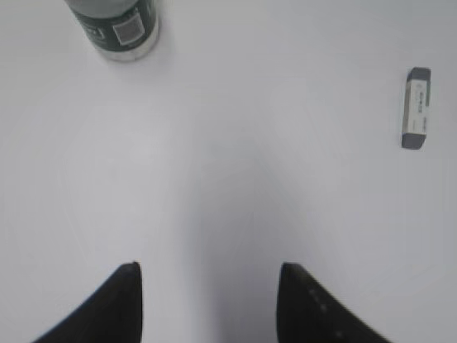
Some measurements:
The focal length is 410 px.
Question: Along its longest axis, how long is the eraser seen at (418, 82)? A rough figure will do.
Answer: About 7 centimeters.

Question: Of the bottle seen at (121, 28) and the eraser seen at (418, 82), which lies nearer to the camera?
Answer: The bottle.

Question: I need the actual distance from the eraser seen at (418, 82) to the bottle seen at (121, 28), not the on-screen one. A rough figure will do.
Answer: About 24 centimeters.

